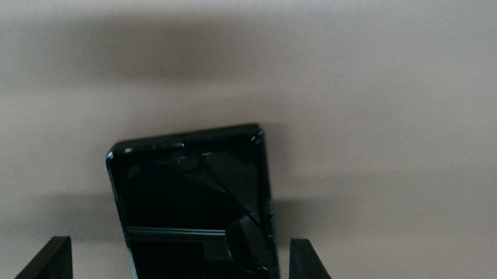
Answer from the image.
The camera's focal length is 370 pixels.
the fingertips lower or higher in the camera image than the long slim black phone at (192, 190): Lower.
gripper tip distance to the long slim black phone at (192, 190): 0.03 m.
